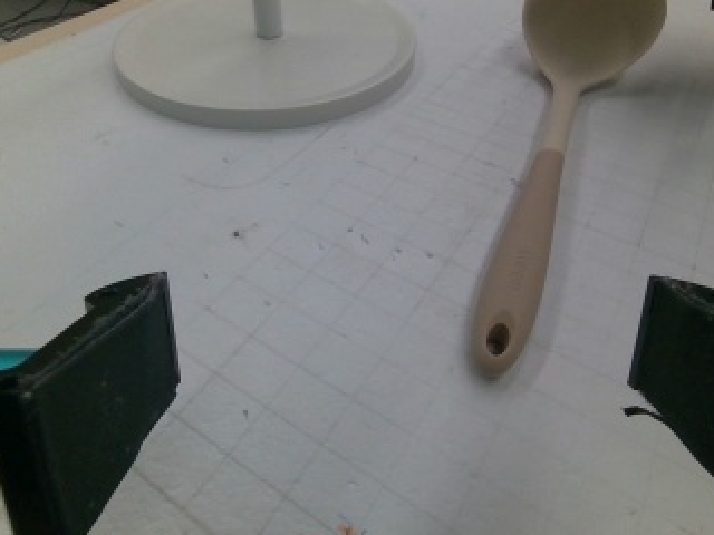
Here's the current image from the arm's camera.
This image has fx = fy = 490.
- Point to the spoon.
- (541, 190)
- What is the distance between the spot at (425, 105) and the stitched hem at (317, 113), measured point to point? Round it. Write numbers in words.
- Not in the image
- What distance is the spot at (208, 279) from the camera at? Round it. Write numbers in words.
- Twenty-one centimetres
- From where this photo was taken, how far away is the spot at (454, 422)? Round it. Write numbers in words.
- Seventeen centimetres
